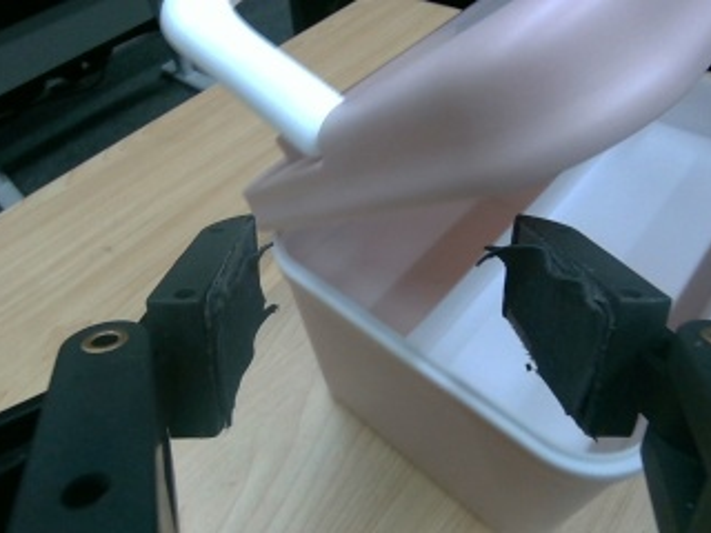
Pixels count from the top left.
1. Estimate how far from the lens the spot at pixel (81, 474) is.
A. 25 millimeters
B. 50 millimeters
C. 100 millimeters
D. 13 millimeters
B
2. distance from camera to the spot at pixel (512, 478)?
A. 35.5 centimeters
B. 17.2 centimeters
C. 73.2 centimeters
B
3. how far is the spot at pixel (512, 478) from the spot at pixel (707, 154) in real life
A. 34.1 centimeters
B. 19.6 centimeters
B
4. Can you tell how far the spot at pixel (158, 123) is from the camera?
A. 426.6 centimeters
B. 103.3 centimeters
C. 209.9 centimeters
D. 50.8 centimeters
D
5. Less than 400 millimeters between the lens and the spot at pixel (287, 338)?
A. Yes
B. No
A
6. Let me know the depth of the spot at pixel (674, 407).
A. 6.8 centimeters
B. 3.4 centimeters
A
